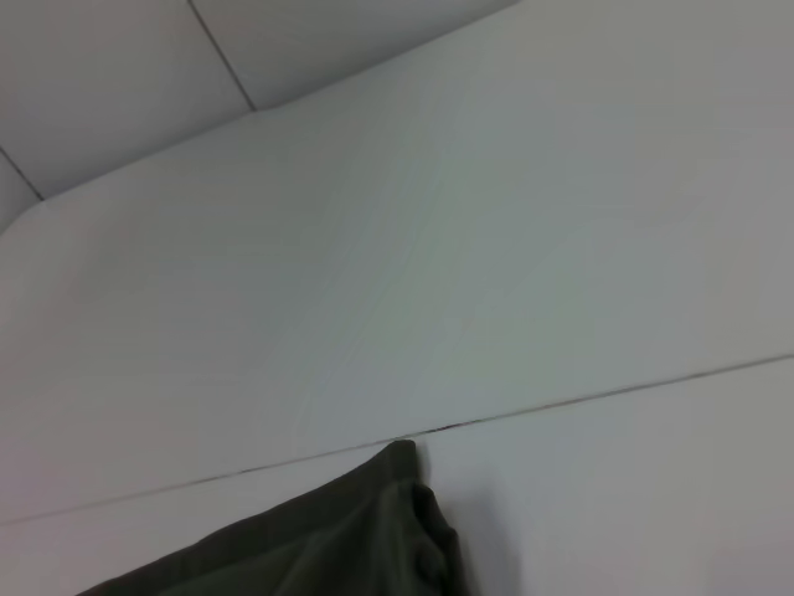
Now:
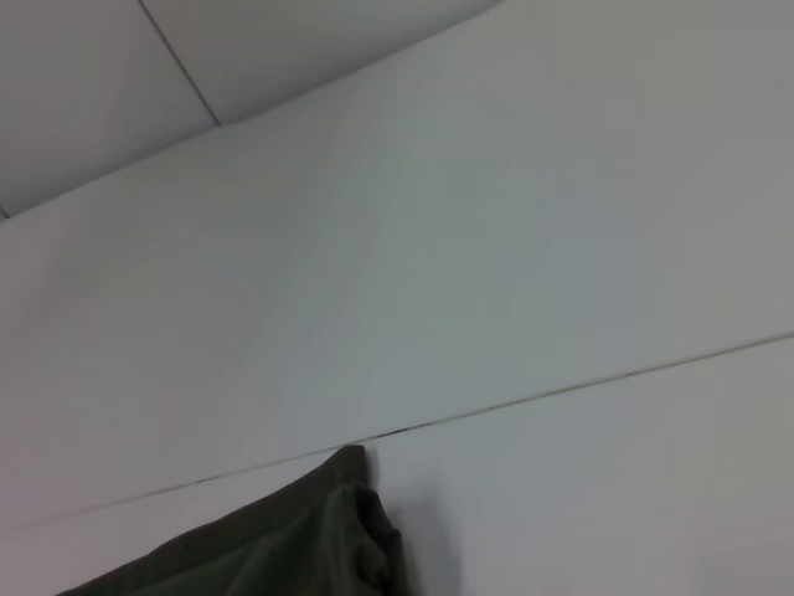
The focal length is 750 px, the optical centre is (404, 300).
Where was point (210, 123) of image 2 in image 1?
[245, 108]
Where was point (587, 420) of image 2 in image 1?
[650, 421]
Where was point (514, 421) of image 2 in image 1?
[571, 420]
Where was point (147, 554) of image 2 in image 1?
[192, 545]
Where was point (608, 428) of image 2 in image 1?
[673, 431]
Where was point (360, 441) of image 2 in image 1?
[409, 436]
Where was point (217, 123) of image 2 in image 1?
[253, 108]
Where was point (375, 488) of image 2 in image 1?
[429, 485]
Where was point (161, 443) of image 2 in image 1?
[204, 433]
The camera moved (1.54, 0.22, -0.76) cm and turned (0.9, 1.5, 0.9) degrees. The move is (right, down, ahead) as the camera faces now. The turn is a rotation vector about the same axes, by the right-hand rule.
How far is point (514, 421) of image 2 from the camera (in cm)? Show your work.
In image 1: (571, 420)
Lens distortion: small
Without the rotation = (571, 420) rotated by (-0.9, -1.5, -0.9) degrees = (553, 429)
Disparity in x = 553 - 514 = 39 px
Pixels from centre = 553 - 404 = 149 px
Depth = (focal length * move right - pixels from centre * move ahead) / disparity = (750 * 1.54 - 149 * (-0.76)) / 39 = (1155 - (-113.24)) / 39 = 1268.24 / 39 = 32.5 cm
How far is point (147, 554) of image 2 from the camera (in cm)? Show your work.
In image 1: (192, 545)
Lens distortion: small
Without the rotation = (192, 545) rotated by (-0.9, -1.5, -0.9) degrees = (173, 564)
Disparity in x = 173 - 147 = 26 px
Pixels from centre = 173 - 404 = -231 px
Depth = (focal length * move right - pixels from centre * move ahead) / disparity = (750 * 1.54 - (-231) * (-0.76)) / 26 = (1155 - 175.56) / 26 = 979.44 / 26 = 37.7 cm
